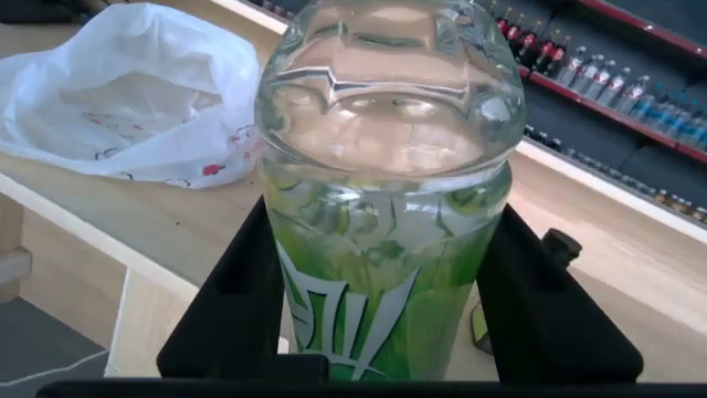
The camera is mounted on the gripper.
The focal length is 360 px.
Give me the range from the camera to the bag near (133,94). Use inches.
The distance between the lens and the bag near (133,94) is 21.3 inches.
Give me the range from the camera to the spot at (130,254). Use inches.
The distance between the lens and the spot at (130,254) is 11.7 inches.
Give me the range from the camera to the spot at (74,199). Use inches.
The distance between the lens and the spot at (74,199) is 12.8 inches.
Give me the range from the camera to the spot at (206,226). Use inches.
The distance between the lens and the spot at (206,226) is 14.5 inches.
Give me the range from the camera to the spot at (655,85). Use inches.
The distance between the lens and the spot at (655,85) is 67.0 inches.
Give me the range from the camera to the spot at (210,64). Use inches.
The distance between the lens and the spot at (210,64) is 22.3 inches.
